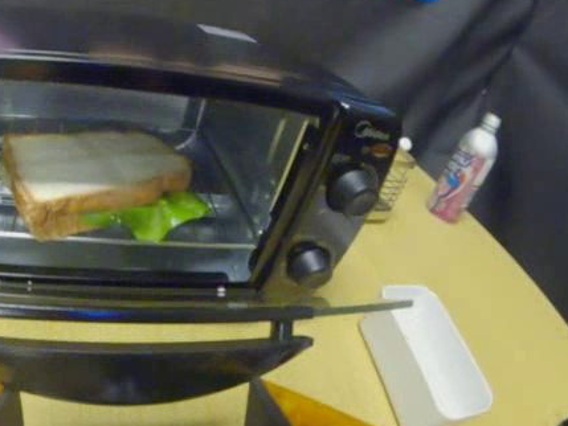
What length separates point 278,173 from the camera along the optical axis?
287 mm

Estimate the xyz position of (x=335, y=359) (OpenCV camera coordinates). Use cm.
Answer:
(4.7, 12.9, 32.5)

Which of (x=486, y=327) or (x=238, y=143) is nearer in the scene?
(x=238, y=143)

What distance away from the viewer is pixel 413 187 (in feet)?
2.438

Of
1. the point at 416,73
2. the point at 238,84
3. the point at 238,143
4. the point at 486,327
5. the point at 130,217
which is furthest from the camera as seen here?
the point at 416,73

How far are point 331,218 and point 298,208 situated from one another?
0.028 metres

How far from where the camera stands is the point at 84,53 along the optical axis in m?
0.182

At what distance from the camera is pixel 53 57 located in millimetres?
169

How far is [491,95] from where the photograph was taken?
1.039 m

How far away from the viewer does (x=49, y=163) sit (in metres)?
0.236

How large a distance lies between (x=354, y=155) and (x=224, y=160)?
14.2 centimetres

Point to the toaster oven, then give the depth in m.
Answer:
[119,170], 0.253 m

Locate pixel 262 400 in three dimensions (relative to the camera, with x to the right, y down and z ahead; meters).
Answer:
(-0.003, 0.071, 0.134)

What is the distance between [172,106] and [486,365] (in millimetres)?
450

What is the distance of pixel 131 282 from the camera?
0.275 m

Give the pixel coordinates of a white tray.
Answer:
[425,363]

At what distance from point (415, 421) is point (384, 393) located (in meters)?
0.041

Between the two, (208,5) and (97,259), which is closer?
(97,259)

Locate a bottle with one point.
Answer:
[461, 170]

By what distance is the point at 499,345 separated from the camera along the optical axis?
1.418 feet
